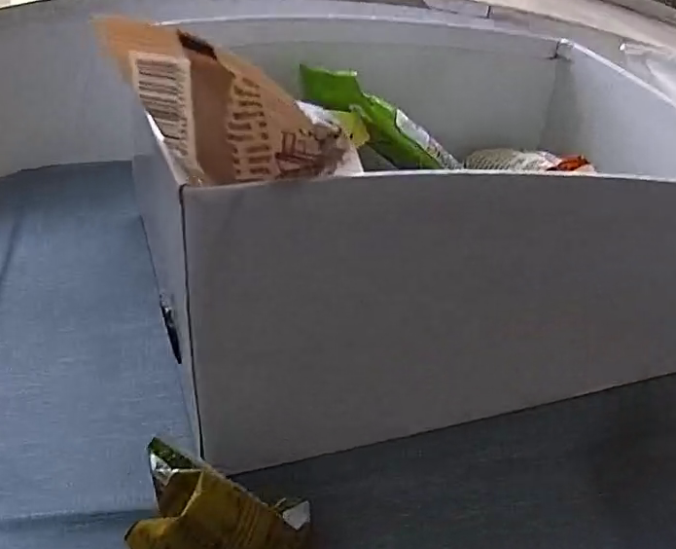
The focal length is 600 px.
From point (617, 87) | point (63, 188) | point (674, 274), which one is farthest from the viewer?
point (63, 188)

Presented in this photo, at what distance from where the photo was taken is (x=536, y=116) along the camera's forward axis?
1.339ft

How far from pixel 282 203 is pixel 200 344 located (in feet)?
0.162

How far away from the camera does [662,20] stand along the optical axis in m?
0.757

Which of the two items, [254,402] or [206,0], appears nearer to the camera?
[254,402]

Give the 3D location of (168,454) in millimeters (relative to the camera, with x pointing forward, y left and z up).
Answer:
(177, 54, -55)

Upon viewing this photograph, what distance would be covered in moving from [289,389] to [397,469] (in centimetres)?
6.2

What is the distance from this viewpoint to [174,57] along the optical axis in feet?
0.462

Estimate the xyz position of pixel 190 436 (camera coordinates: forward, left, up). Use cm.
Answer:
(22.3, 5.8, -6.2)

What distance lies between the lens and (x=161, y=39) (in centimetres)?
13.8

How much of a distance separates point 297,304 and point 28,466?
0.425 ft

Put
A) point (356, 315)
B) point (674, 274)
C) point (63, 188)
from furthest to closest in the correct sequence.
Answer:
1. point (63, 188)
2. point (674, 274)
3. point (356, 315)

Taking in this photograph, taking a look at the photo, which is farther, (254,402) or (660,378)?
(660,378)

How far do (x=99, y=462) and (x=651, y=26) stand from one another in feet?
2.422

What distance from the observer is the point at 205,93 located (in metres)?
0.143

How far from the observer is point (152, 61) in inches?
5.70

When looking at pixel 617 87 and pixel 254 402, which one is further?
pixel 617 87

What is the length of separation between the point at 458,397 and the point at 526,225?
0.081m

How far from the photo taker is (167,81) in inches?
5.76

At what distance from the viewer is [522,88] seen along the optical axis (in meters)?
0.392

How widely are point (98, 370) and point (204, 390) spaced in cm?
9.4

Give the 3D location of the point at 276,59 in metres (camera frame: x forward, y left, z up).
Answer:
(0.329, 0.033, 0.126)

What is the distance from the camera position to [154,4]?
0.368 meters
